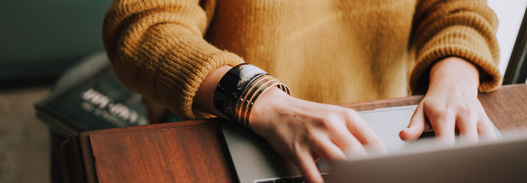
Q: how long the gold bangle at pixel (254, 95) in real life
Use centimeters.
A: 5.4
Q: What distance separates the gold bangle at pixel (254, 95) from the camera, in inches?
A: 18.3
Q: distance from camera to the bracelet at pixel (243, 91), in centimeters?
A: 46.5
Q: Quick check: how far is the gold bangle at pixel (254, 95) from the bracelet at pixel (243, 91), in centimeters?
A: 1.1
